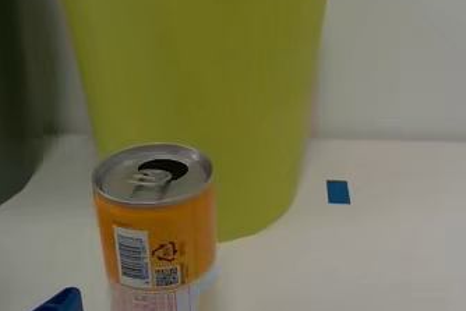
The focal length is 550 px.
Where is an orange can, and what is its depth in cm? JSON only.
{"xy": [155, 219], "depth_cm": 22.0}
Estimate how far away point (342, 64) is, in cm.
53.1
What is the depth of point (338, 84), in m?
0.542
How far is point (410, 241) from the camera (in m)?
0.422
